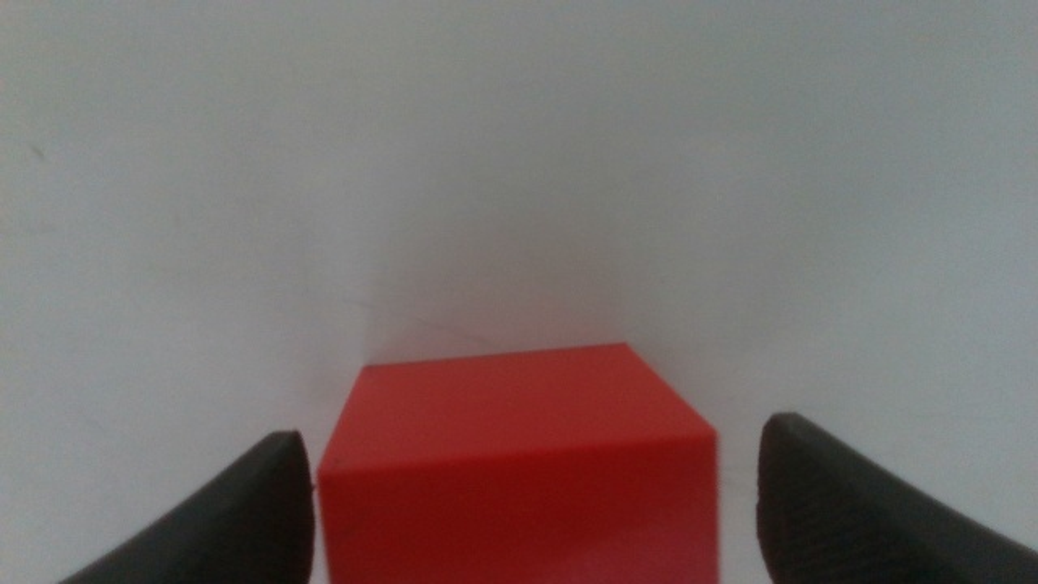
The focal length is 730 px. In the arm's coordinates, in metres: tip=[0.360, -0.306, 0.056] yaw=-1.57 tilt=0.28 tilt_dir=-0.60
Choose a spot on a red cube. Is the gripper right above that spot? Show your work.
Red cube: at (518, 471)
Spot straight below the gripper: (543, 483)
Offset right in the image ~ -0.007 m
Offset up in the image ~ 0.010 m
Image right, in the arm's axes = (cos(yaw), sin(yaw)) = (cos(-1.57), sin(-1.57)) = (0.001, -1.000)
Image up, in the arm's axes = (-sin(yaw), cos(yaw)) = (1.000, 0.001)
Move = offset right * image right + offset up * image up = -0.007 * (0.001, -1.000) + 0.010 * (1.000, 0.001) = (0.010, 0.007) m
Goal = tip + move = (0.360, -0.306) + (0.010, 0.007) = (0.370, -0.299) m
Length of the move = sqrt(0.010**2 + 0.007**2) = 0.012 m
Lined up (within 0.02 m)? 0.012 < 0.02, so yes
